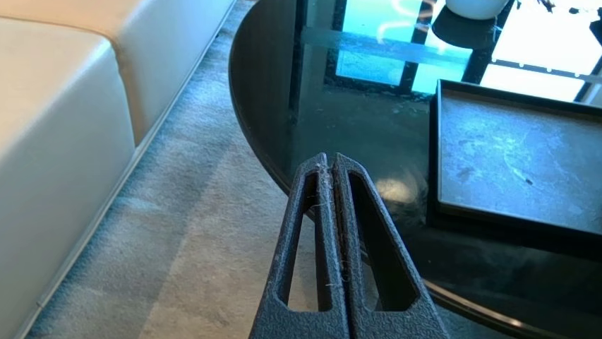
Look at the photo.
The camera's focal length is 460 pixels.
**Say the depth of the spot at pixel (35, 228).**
Approx. 0.648 metres.

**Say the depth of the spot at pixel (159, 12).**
Approx. 0.940 metres.

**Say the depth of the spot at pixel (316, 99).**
Approx. 0.647 metres.

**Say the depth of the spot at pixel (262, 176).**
Approx. 1.139 metres.

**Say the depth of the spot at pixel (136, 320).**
Approx. 0.855 metres.

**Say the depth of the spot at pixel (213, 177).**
Approx. 1.130 metres.

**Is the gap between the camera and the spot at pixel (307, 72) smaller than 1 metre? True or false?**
True.

